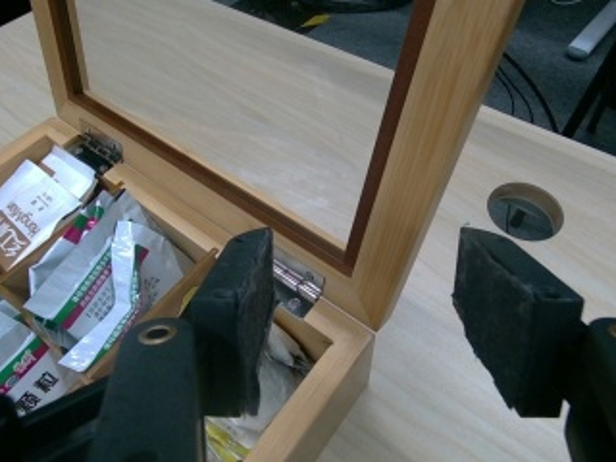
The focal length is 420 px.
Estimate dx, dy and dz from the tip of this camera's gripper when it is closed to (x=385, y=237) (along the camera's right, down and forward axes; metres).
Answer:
(0.012, -0.004, 0.031)

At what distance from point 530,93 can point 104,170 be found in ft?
4.544

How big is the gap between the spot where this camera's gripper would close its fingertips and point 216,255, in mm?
97

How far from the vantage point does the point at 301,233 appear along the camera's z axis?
0.566 feet

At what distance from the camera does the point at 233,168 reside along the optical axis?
0.196m

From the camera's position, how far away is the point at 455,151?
0.117 m

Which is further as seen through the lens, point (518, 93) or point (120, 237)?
point (518, 93)

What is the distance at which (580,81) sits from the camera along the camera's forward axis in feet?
4.213

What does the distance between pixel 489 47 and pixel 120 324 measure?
165mm

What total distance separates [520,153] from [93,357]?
0.304m

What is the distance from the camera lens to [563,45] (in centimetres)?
139.3

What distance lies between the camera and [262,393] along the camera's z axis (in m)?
0.182

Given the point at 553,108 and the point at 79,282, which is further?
the point at 553,108

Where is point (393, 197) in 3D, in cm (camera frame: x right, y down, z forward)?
(2.8, -1.1, 13.3)

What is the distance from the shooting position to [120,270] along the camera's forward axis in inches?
7.30

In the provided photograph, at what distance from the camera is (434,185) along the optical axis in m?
0.123

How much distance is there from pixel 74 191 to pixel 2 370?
0.320 feet

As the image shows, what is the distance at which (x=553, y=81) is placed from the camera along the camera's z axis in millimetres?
1296

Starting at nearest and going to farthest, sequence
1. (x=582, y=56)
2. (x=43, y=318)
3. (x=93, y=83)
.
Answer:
(x=43, y=318) → (x=93, y=83) → (x=582, y=56)

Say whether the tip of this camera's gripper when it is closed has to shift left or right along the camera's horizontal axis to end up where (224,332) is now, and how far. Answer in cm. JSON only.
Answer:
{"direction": "left", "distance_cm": 2.9}

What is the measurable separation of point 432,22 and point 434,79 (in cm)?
1.4

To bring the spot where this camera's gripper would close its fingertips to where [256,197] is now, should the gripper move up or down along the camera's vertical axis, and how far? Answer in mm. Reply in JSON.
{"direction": "up", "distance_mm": 21}

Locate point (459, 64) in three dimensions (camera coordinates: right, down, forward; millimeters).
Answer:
(38, -42, 103)

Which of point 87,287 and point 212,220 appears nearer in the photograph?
point 87,287

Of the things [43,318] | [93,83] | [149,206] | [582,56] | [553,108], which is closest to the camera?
[43,318]

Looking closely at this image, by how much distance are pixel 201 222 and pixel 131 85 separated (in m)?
0.085

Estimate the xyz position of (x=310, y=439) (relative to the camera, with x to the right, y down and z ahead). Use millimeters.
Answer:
(1, 83, 165)
